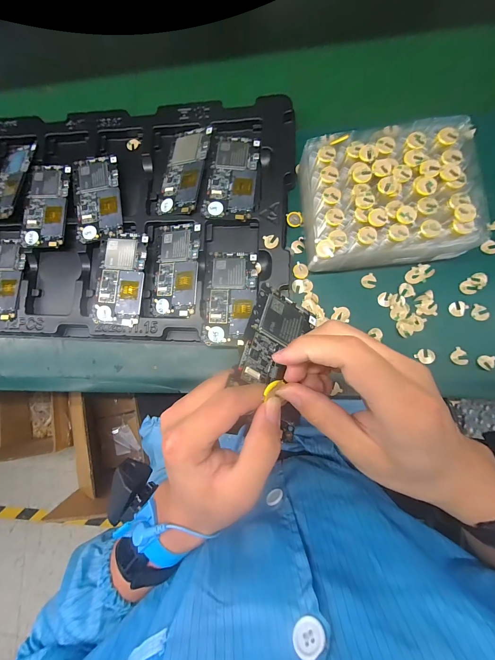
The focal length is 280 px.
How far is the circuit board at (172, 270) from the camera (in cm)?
37.0
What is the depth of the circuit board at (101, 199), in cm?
39.5
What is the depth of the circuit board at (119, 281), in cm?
37.1
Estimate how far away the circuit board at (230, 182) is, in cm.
37.4
